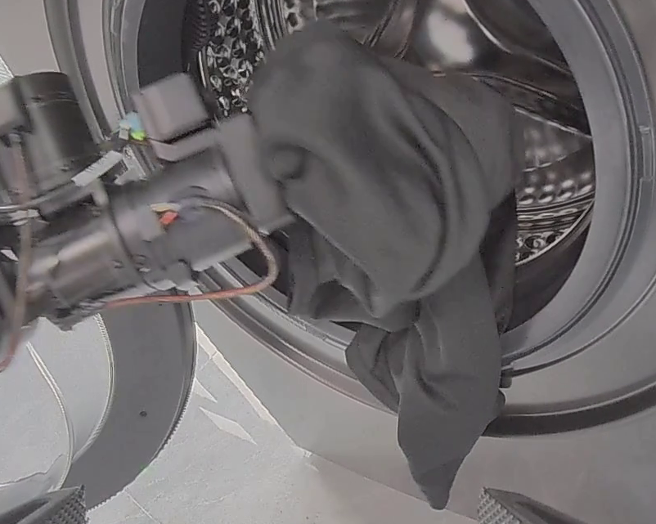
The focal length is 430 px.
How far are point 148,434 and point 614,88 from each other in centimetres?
47.1

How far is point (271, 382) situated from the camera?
0.499m

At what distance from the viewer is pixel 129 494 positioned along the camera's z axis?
703 millimetres

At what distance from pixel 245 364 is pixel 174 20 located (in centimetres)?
38.4

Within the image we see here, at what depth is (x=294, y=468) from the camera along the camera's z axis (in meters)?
0.627

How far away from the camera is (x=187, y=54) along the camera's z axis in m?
0.284

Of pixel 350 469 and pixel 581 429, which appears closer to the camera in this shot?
pixel 581 429

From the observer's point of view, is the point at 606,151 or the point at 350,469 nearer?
the point at 606,151

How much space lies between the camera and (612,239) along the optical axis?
0.165 m

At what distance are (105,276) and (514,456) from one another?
322mm

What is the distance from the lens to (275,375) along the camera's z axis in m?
0.471

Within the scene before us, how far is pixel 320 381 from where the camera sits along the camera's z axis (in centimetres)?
40.3

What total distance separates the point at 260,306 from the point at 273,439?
1.321ft

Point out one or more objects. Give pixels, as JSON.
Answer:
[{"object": "black garment", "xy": [386, 176]}]

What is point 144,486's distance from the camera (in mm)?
709

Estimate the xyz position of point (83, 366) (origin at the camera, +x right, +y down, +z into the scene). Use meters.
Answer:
(-0.220, 0.095, 0.340)

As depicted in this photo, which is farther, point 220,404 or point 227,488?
point 220,404

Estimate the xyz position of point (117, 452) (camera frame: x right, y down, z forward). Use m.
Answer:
(-0.224, 0.207, 0.397)
